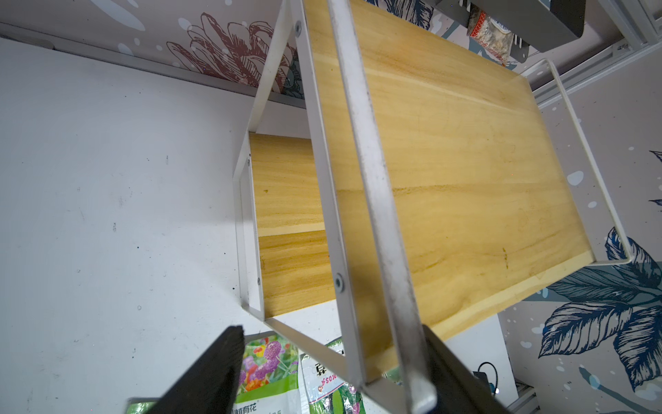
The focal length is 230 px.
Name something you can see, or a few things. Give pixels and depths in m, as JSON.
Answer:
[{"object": "white side rail", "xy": [373, 186], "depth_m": 0.082}]

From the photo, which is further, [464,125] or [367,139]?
[464,125]

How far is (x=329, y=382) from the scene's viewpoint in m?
0.400

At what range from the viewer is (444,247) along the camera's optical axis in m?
0.143

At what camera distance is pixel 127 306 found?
31.1 cm

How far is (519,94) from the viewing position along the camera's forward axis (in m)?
0.273

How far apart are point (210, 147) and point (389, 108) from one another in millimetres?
367

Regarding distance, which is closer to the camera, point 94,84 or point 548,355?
point 94,84

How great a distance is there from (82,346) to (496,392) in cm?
83.8

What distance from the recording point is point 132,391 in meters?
0.292

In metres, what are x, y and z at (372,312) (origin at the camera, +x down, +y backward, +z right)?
(0.043, -0.098, 0.019)

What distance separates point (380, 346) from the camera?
0.095 m

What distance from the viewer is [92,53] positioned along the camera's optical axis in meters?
0.375

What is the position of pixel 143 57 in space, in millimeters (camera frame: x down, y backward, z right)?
(-247, -424, -336)

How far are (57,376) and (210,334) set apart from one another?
0.159m

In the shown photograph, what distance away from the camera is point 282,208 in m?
0.273

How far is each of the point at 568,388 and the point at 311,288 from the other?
0.811m
